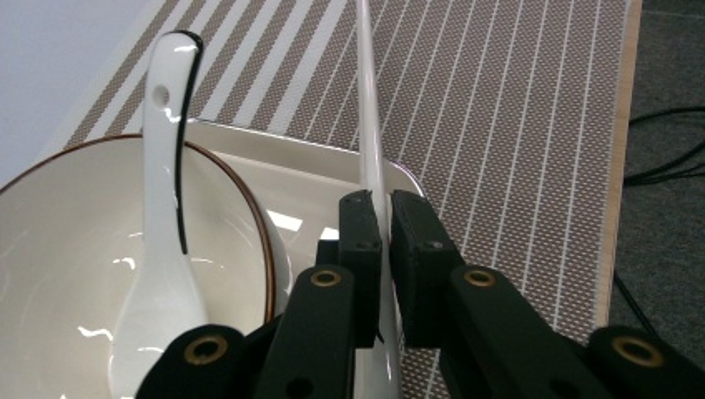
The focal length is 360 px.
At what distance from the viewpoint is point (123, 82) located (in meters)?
0.23

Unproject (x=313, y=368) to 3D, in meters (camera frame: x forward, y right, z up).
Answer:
(0.052, -0.005, -0.024)

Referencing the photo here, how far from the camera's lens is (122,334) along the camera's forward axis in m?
0.13

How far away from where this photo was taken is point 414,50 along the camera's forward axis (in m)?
0.20

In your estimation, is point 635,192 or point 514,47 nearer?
point 514,47

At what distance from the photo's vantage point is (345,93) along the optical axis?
196 mm

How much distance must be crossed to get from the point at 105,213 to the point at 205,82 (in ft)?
0.39

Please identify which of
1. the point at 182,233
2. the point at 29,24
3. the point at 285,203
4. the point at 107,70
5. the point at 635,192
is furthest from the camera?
the point at 635,192

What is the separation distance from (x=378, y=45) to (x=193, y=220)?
5.62 inches

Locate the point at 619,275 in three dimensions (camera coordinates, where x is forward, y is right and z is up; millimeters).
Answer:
(729, 547, -152)

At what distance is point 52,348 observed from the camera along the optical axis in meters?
0.13

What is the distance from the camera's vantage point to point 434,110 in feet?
0.60

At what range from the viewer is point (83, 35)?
26.0 cm

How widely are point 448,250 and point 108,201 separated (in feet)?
0.39

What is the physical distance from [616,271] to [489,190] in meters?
0.76

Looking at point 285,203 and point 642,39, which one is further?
point 642,39

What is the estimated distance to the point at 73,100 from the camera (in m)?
0.23

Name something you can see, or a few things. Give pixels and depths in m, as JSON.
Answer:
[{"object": "bowl", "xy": [57, 241], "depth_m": 0.126}, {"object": "white spoon", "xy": [162, 167], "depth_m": 0.111}]
